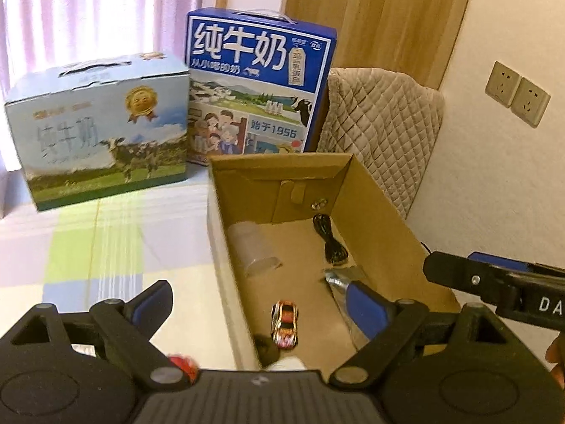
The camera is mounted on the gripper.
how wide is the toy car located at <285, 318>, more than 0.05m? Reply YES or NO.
NO.
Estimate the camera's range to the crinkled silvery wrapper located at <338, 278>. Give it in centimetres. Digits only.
38.1
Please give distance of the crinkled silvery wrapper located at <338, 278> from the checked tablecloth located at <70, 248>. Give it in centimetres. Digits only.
37.6
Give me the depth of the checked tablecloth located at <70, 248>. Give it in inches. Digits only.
15.7
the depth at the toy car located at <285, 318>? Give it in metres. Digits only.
0.356
